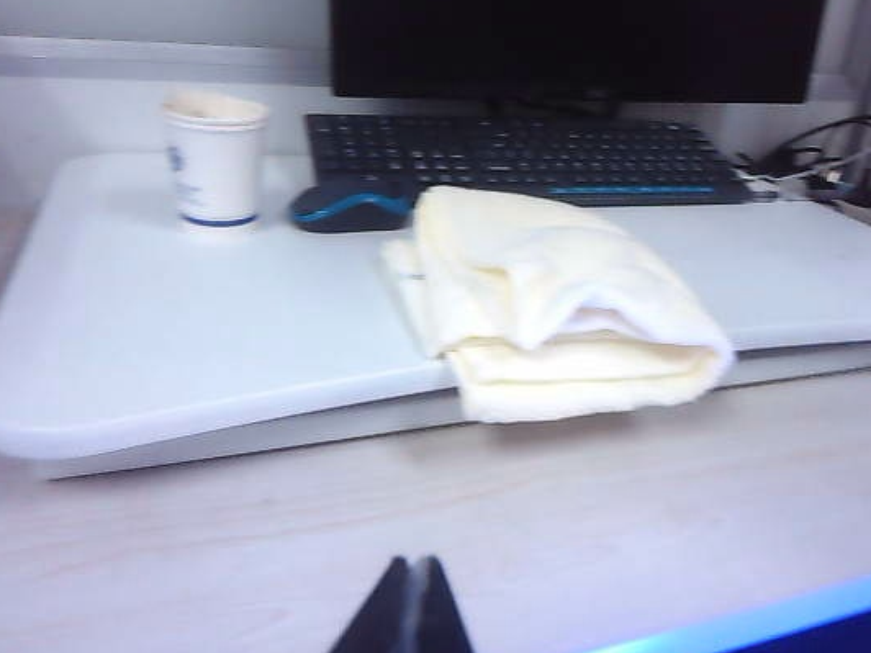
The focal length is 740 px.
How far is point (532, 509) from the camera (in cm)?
39.4
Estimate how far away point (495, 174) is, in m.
0.691
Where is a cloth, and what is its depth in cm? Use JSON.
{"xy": [555, 318], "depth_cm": 40.2}
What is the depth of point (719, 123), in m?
0.953
